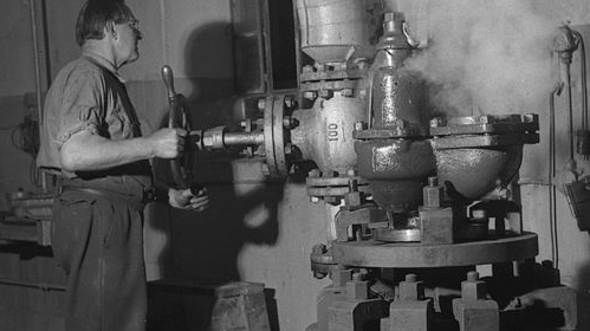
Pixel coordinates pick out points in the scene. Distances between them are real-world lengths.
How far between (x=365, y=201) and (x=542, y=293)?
53 cm

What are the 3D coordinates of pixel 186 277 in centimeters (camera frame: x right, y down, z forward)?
(-44, 45, 426)

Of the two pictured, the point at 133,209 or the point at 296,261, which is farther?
the point at 296,261

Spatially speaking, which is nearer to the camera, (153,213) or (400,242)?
(400,242)

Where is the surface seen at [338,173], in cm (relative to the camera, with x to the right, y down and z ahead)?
(11, 2, 276)

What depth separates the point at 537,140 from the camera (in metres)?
2.12

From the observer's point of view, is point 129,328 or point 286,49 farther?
point 286,49

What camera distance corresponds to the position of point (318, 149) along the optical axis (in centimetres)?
282

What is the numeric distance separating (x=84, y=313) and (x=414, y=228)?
1.49 metres

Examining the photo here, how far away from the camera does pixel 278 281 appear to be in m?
4.00

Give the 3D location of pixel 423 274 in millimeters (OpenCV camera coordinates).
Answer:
(259, 219, 2133)

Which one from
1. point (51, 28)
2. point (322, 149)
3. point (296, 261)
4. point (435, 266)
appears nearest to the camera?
point (435, 266)

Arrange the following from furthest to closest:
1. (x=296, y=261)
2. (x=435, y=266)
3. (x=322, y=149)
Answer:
(x=296, y=261) → (x=322, y=149) → (x=435, y=266)

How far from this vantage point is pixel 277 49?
4.18m

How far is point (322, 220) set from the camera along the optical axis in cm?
378

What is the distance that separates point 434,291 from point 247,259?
205cm

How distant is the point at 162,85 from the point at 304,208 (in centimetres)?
85

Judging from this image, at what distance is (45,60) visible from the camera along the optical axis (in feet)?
16.7

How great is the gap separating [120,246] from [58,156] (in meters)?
0.33

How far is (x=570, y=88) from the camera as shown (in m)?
2.99

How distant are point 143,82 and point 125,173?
3.77ft

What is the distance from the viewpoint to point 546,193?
10.1 feet

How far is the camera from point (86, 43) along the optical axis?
3366 millimetres
